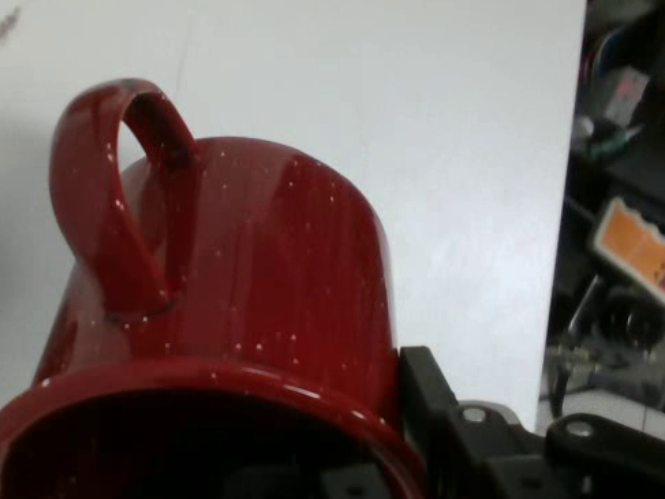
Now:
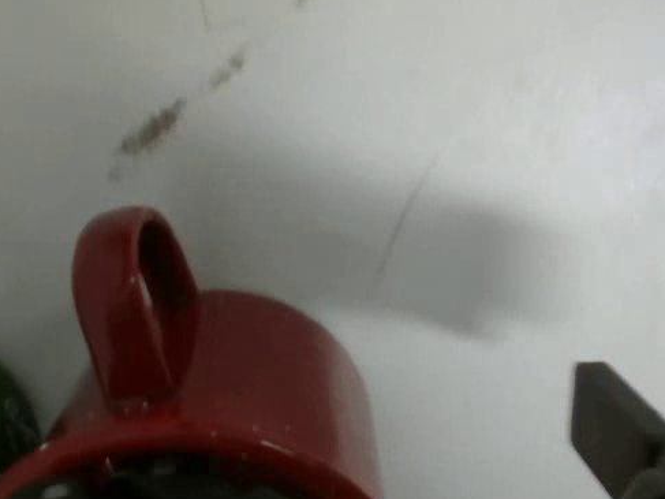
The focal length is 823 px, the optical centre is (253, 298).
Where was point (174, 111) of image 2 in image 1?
[14, 15]
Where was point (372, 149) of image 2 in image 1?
[151, 24]
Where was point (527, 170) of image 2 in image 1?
[253, 24]
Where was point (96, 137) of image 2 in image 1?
out of view
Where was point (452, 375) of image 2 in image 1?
hidden
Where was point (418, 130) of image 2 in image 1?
[179, 9]
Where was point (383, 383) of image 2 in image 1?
hidden
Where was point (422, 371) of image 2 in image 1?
hidden
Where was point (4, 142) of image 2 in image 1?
out of view
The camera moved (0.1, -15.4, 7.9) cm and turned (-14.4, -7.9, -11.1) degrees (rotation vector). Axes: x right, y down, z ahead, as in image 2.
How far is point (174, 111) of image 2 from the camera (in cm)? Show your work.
Match in image 1: (14, 15)
Lens distortion: small
With the camera's turn undone = (14, 15) rotated by (14.4, 7.9, 11.1) degrees = (195, -267)
Shift in y = -267 - 111 = -378 px
Pixels from centre = -267 - 298 = -565 px
Depth = (focal length × move down - pixels from centre × move ahead) / shift = (823 × (-15.4) - (-565) × 7.9) / (-378) = (-12674.2 - (-4463.5)) / (-378) = -8210.7 / (-378) = 21.7 cm
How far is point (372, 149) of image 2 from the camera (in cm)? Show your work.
Match in image 1: (151, 24)
Lens distortion: small
With the camera's turn undone = (151, 24) rotated by (14.4, 7.9, 11.1) degrees = (342, -236)
Shift in y = -236 - 149 = -385 px
Pixels from centre = -236 - 298 = -534 px
Depth = (focal length × move down - pixels from centre × move ahead) / shift = (823 × (-15.4) - (-534) × 7.9) / (-385) = (-12674.2 - (-4218.6)) / (-385) = -8455.6 / (-385) = 22.0 cm
